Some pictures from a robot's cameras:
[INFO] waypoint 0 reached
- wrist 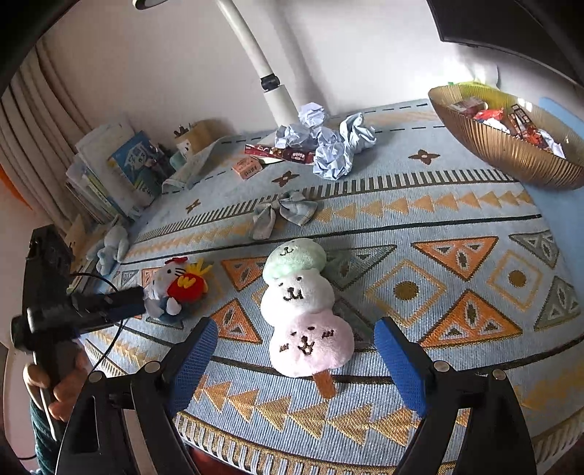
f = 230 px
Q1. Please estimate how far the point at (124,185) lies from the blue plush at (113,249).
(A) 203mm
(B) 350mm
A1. (A)

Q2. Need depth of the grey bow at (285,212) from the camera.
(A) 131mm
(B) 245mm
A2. (B)

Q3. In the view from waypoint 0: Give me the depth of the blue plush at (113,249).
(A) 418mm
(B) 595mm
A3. (A)

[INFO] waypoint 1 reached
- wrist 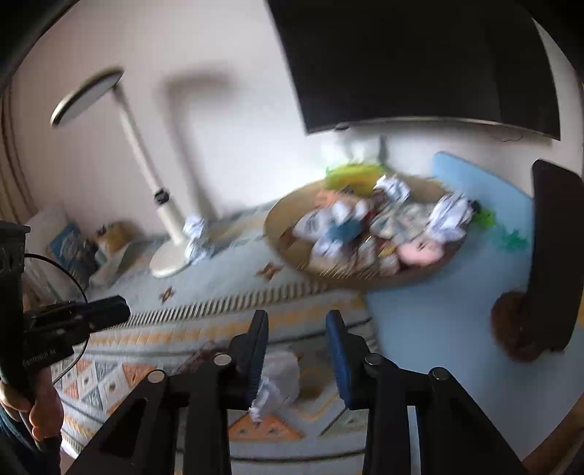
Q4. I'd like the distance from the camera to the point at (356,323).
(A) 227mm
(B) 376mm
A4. (A)

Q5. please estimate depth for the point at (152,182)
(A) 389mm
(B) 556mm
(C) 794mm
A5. (A)

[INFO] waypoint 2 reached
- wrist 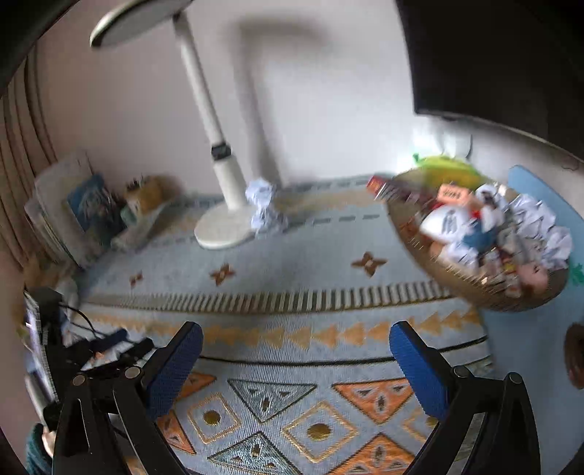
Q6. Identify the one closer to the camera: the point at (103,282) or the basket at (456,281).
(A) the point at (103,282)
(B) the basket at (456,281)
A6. (B)

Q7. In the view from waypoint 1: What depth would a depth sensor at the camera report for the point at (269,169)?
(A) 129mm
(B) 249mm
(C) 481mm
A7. (C)

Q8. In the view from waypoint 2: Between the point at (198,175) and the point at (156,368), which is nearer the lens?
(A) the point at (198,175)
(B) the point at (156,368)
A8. (B)

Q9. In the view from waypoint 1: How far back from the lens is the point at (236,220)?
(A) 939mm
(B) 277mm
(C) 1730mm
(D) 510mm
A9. (D)

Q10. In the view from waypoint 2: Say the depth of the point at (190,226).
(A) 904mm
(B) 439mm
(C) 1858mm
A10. (B)

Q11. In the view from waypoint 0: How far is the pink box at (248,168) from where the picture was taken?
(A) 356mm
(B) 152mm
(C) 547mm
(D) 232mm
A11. (A)

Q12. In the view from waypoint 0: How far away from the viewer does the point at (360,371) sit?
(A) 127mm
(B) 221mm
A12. (A)

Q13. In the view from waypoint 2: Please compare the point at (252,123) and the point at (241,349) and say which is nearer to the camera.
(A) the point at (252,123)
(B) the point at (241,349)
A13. (B)

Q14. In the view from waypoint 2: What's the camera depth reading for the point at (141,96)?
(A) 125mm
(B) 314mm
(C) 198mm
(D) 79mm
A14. (B)

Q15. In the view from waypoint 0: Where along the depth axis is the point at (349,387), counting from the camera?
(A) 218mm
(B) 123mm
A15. (B)

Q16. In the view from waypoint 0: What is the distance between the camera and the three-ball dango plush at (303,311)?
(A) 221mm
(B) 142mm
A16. (B)

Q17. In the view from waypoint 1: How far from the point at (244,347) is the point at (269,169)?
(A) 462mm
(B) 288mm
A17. (A)

